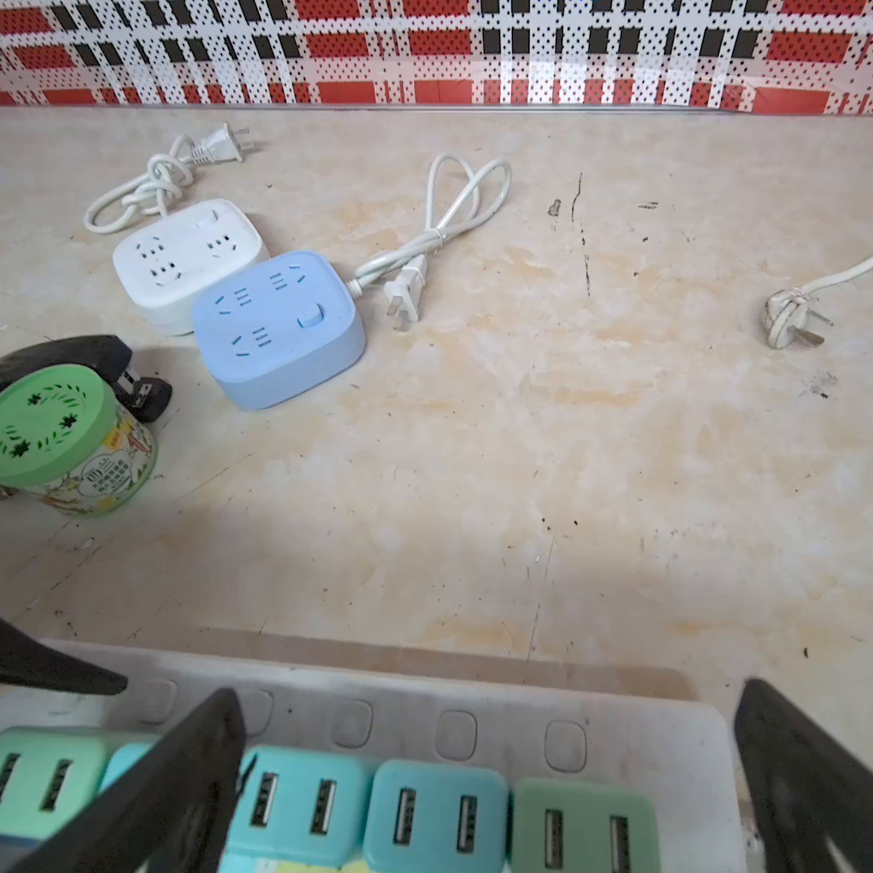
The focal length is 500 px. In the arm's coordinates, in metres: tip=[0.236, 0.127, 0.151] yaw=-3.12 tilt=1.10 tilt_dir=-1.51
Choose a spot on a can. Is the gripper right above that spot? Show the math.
Can: at (61, 438)
Spot straight below the gripper: (501, 769)
Offset right in the picture ≈ -0.222 m
Offset up in the picture ≈ 0.135 m
Picture right, in the arm's axes = (cos(yaw), sin(yaw)) = (cos(-3.12), sin(-3.12)) = (-1.000, -0.022)
Picture up, in the arm's axes = (-sin(yaw), cos(yaw)) = (0.022, -1.000)
Move = offset right × picture right + offset up × picture up = -0.222 × (-1.000, -0.022) + 0.135 × (0.022, -1.000) = (0.225, -0.130) m
Goal = tip + move = (0.236, 0.127) + (0.225, -0.130) = (0.461, -0.003) m
Distance to move = √(0.225² + (-0.130)²) = 0.260 m
Lined up (within 0.02 m)? 0.260 ≥ 0.02, so no
